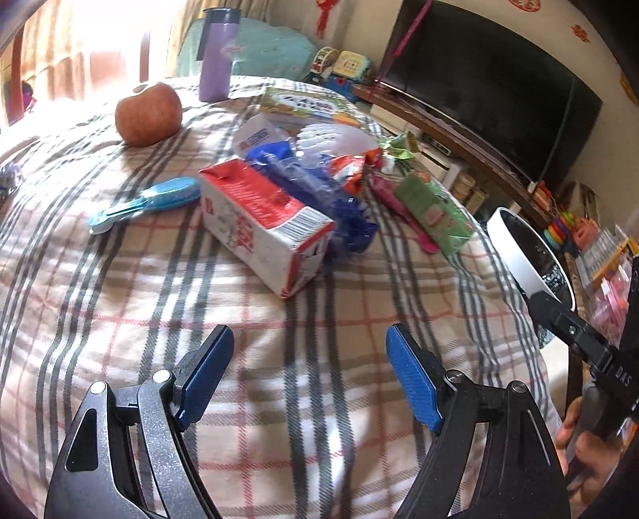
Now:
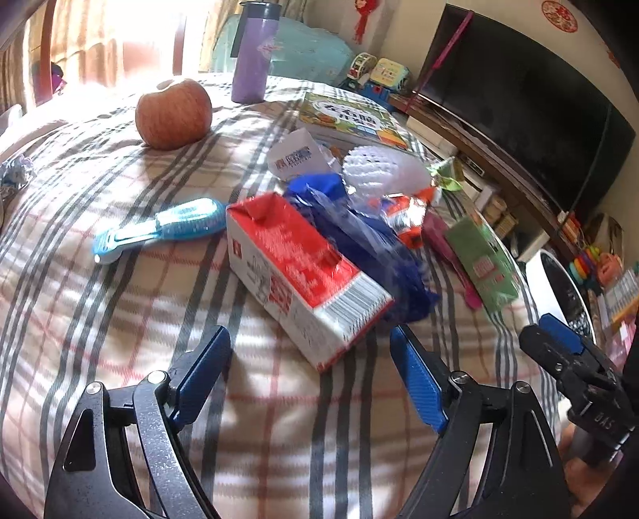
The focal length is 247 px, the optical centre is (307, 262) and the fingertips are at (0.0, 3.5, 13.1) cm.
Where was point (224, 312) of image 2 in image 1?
[201, 262]
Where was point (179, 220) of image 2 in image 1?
[160, 193]
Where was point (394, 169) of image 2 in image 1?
[339, 137]
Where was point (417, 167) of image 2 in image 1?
[361, 136]
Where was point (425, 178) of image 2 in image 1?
[370, 145]
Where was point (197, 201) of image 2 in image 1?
[175, 179]
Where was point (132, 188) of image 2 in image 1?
[117, 178]
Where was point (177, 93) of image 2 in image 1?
[152, 95]
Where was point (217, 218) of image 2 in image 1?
[192, 189]
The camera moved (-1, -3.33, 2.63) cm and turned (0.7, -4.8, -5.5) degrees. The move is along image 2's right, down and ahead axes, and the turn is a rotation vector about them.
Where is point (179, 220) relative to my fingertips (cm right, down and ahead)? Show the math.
Same point in image 1: (160, 193)
Lens distortion: too large to triangulate
Estimated depth ≈ 14.2 cm
Right of the camera ≈ -8.3 cm
Down from the camera ≈ -2.7 cm
Offset = (right, down, depth) - fingertips = (-8.3, -2.7, 14.2) - (0.0, 3.5, 13.1) = (-8.3, -6.2, 1.1) cm
Between the fingers? no
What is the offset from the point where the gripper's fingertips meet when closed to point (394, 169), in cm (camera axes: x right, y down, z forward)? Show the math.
Same point in image 1: (339, 137)
Lens distortion: too large to triangulate
Estimated depth ≈ 16.8 cm
Right of the camera ≈ 6.5 cm
Down from the camera ≈ -7.0 cm
Offset = (right, down, depth) - fingertips = (6.5, -7.0, 16.8) - (0.0, 3.5, 13.1) = (6.5, -10.5, 3.7) cm
Between the fingers? no
